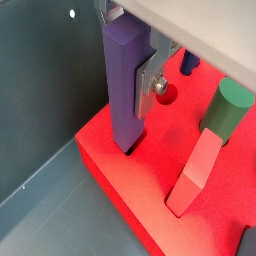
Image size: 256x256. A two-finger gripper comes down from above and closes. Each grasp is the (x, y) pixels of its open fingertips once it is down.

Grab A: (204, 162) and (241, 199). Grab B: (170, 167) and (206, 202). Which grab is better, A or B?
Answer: B

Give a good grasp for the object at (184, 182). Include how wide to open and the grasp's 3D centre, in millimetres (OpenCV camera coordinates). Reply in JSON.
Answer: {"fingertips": [[171, 161], [210, 196]], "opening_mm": 38, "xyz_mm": [58, 34, 138]}

